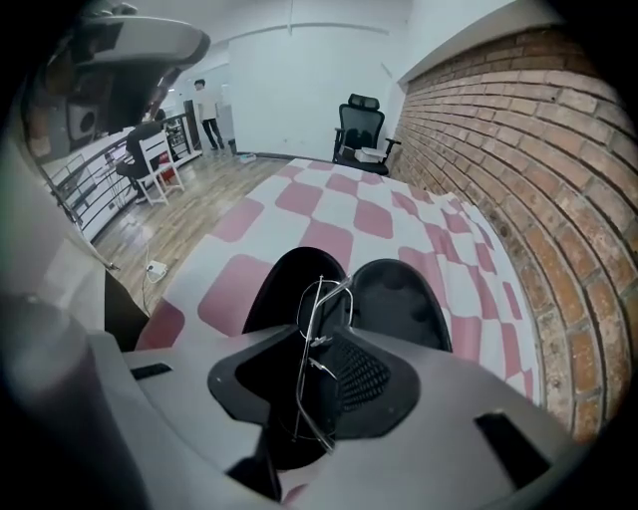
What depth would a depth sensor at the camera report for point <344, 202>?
0.26 m
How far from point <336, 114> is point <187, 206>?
2.24 m
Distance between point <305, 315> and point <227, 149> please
3.62 m
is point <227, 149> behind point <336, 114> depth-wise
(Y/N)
Y
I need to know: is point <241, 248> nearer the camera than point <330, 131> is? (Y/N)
Y
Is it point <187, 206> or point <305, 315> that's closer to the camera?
point <305, 315>
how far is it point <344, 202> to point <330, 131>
2.33 m
